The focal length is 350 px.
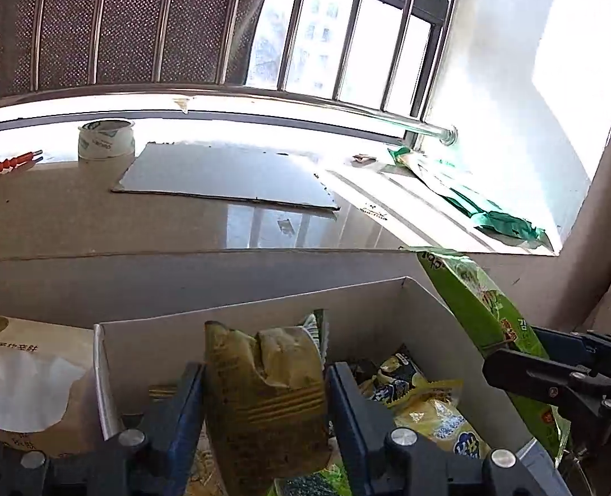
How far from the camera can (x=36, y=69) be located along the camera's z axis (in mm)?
448

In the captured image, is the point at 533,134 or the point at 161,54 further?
the point at 533,134

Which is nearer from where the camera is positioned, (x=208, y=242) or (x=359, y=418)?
(x=359, y=418)

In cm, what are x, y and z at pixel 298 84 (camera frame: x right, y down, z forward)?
(-0.8, -35.1, 68.0)

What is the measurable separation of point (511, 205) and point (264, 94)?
23.50 inches

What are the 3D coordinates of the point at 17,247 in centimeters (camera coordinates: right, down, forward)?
(-26.2, -0.8, 23.5)

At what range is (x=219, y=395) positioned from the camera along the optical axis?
0.314ft

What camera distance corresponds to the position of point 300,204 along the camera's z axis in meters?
0.417

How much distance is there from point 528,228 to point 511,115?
0.282 meters

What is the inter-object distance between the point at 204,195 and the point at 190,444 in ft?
1.111

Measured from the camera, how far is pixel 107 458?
0.195 feet

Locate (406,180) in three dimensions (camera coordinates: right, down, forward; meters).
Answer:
(0.200, -0.135, 0.656)

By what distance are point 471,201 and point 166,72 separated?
0.618 m

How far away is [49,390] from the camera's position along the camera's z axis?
6.71 inches

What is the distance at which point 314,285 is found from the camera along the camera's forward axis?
0.354 meters

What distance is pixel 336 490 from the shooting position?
0.170 meters

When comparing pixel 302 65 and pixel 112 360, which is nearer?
pixel 112 360

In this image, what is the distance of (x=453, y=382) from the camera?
265 mm

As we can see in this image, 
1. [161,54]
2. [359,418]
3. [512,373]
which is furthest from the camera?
[161,54]

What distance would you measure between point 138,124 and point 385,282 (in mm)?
612

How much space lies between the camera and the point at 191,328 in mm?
228

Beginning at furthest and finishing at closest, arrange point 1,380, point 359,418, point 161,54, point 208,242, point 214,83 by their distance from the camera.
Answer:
1. point 214,83
2. point 161,54
3. point 208,242
4. point 1,380
5. point 359,418

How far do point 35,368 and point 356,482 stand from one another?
235 mm
